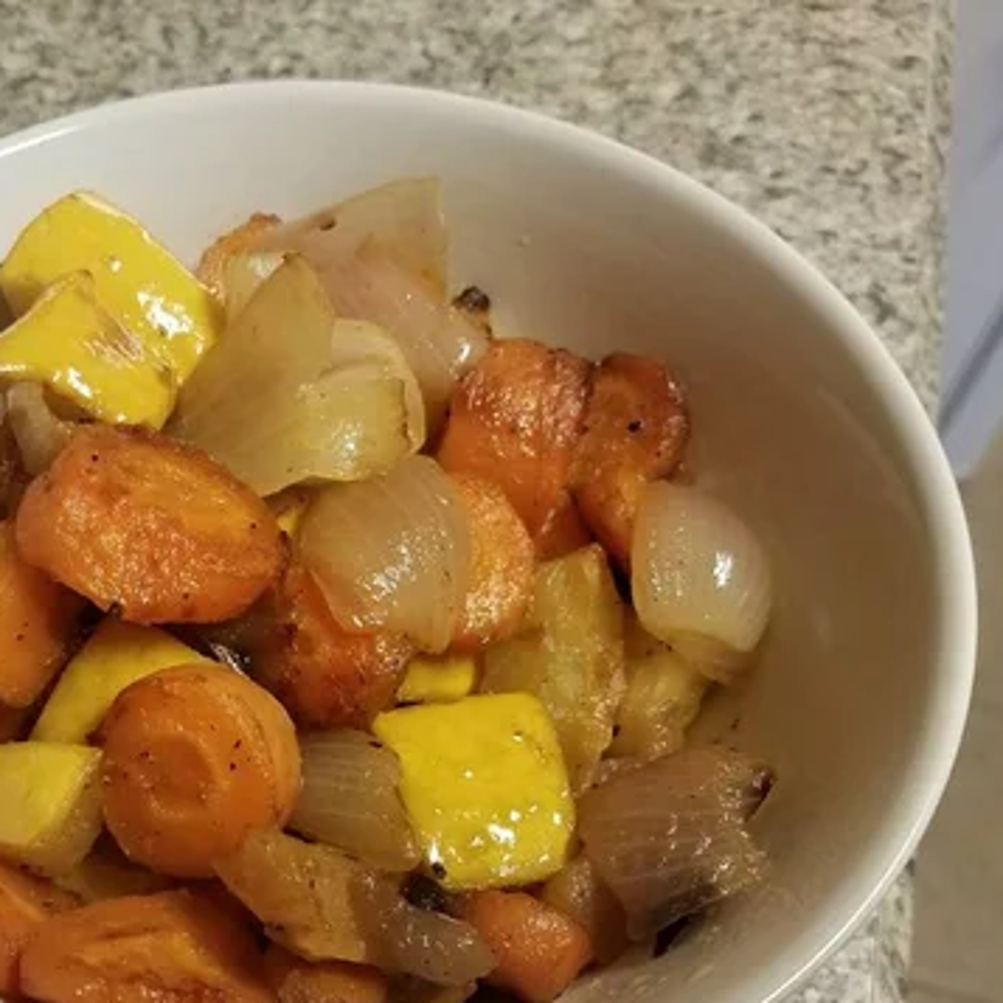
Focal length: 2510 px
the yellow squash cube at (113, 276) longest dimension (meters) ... 0.028
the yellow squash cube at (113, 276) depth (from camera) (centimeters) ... 32.5
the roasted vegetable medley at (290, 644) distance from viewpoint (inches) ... 11.6
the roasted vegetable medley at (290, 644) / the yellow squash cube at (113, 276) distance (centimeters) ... 6.1
